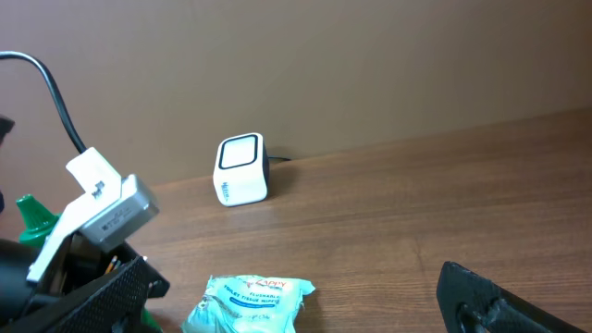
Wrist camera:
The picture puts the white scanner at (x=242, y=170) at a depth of 51 cm.
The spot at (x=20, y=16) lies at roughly 56 cm from the camera.
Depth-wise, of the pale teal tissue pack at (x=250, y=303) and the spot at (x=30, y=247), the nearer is the spot at (x=30, y=247).
